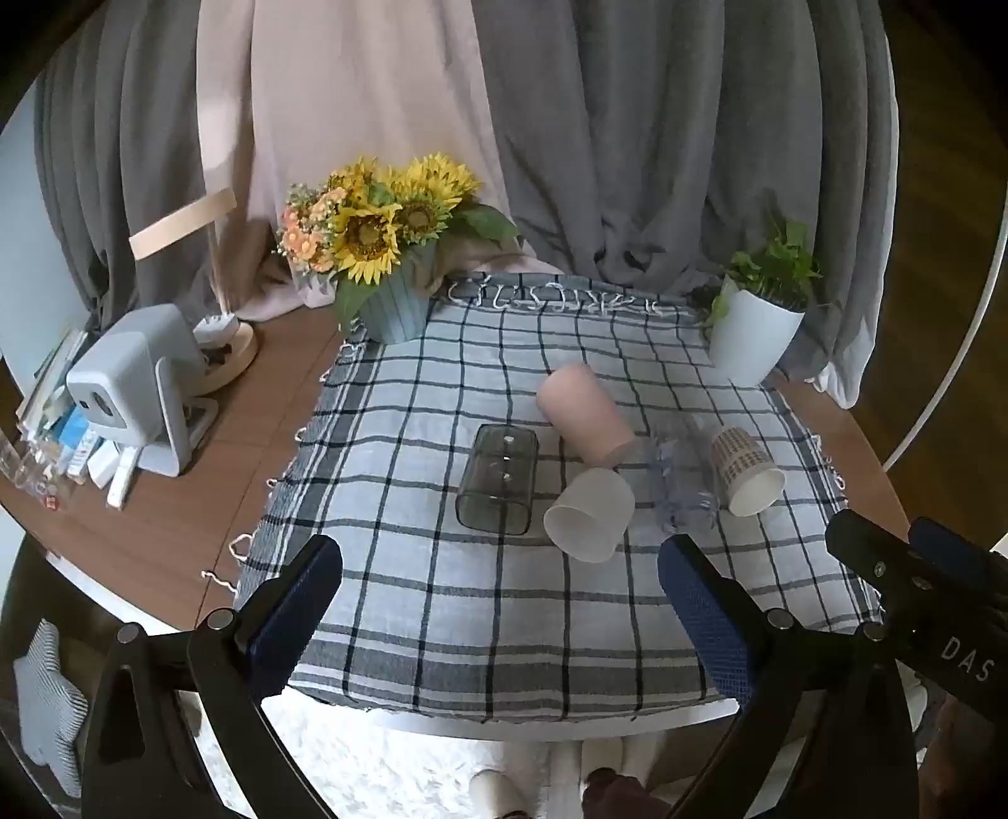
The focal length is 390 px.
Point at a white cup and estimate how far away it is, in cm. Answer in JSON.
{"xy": [586, 521], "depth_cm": 29.8}
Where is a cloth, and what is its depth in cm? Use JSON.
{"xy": [446, 618], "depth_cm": 28.8}
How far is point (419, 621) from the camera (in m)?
0.285
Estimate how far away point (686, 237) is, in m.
0.507
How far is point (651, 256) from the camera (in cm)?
55.7
